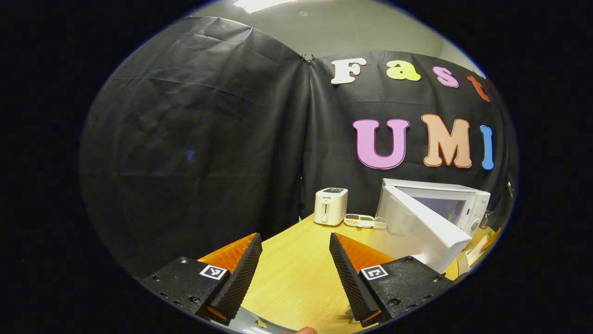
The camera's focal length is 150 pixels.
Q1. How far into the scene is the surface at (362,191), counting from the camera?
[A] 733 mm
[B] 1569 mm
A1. [A]

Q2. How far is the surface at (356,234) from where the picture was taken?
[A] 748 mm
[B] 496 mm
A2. [B]

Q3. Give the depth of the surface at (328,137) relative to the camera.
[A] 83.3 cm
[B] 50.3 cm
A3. [A]

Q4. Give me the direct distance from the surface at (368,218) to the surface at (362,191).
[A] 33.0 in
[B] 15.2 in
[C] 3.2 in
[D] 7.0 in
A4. [D]

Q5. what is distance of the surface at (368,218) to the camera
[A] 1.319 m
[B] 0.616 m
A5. [B]

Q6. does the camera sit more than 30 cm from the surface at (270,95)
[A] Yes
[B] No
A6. [A]

